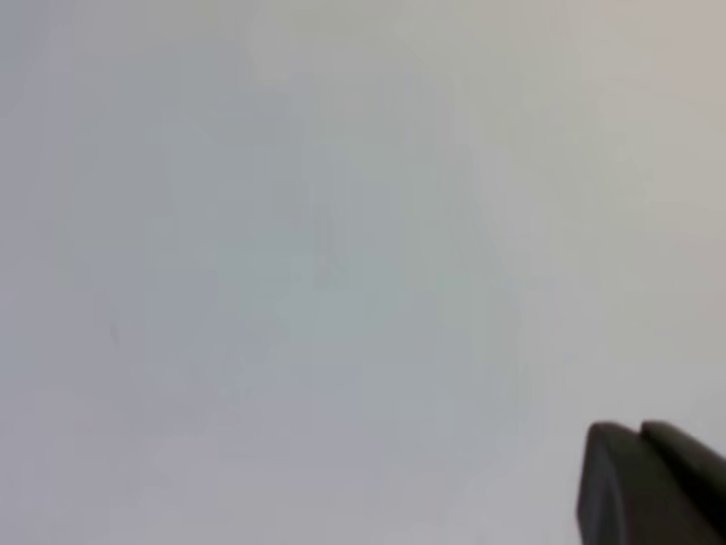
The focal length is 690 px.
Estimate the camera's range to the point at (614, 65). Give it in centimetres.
47.1
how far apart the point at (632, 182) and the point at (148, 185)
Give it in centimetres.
34.1
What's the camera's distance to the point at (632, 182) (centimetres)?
48.7
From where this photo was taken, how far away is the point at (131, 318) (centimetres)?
51.5
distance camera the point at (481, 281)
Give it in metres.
0.502
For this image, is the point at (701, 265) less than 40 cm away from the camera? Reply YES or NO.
NO
